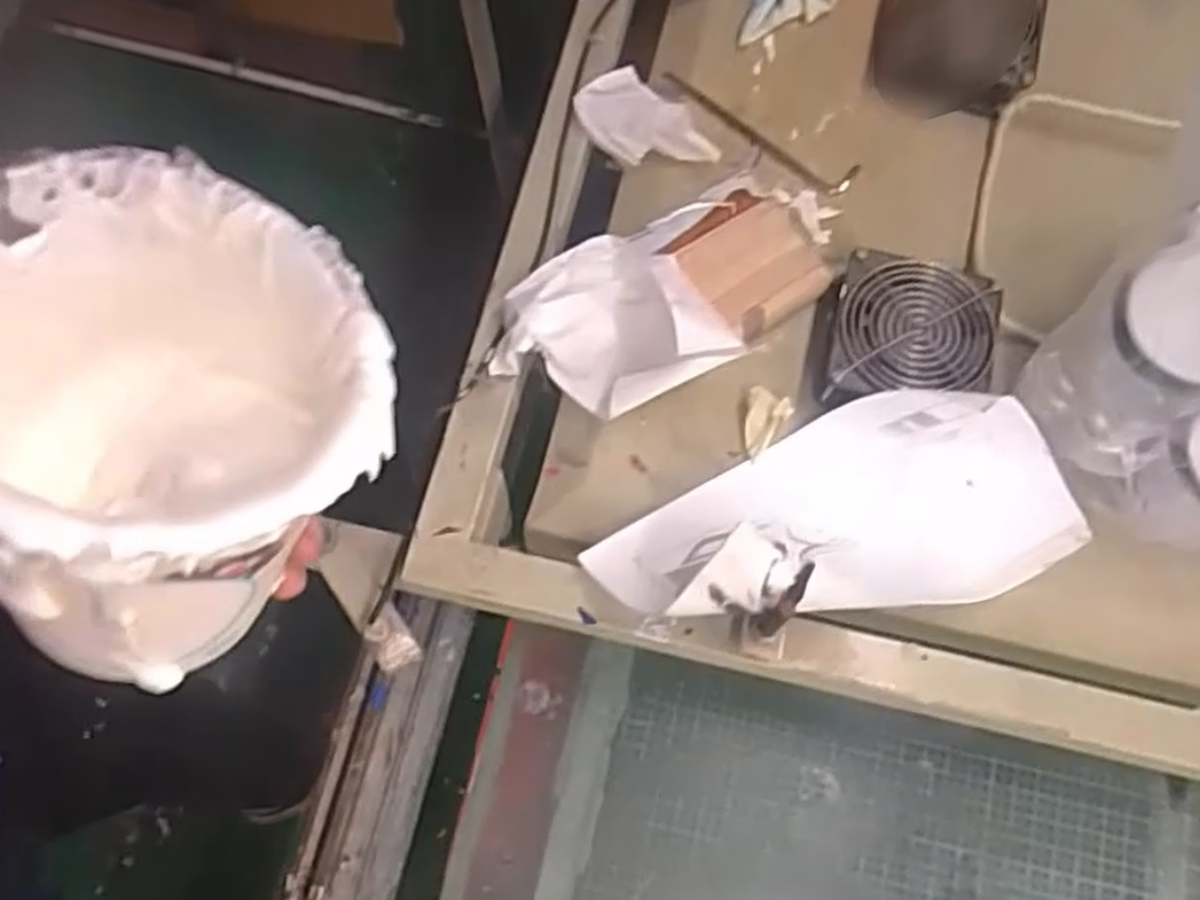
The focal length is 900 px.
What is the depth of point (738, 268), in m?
0.707
